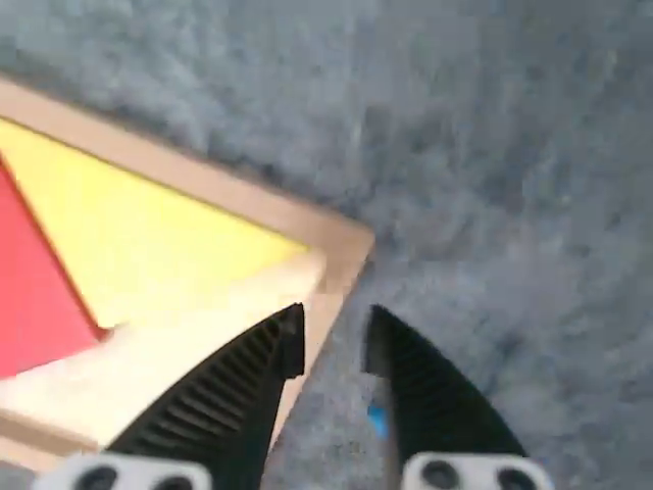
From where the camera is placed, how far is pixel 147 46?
0.126m

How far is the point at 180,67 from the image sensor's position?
0.127 meters

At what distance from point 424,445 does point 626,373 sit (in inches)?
4.12

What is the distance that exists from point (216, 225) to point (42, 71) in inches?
2.53

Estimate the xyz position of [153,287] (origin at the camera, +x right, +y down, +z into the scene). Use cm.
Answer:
(-5.5, 1.3, 13.8)

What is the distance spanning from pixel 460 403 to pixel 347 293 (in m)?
0.055

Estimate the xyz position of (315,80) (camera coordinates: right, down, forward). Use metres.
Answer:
(-0.006, -0.046, 0.127)

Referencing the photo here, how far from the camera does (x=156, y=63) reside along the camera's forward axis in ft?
0.417

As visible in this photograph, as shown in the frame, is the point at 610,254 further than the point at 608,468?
No

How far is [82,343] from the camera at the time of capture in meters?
0.141

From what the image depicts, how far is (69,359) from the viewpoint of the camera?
0.153 metres

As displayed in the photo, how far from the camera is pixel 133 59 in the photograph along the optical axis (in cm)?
12.7

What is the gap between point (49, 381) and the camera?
15.5 centimetres

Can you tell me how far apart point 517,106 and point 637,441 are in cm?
12.1

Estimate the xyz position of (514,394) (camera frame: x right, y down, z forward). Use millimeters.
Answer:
(59, 49, 153)

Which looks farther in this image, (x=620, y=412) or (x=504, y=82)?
(x=620, y=412)

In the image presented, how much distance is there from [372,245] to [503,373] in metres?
0.061

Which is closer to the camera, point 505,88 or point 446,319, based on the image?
point 505,88

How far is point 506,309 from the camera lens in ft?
0.476

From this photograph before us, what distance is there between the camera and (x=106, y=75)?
12.8 cm

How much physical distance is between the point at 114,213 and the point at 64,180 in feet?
0.051
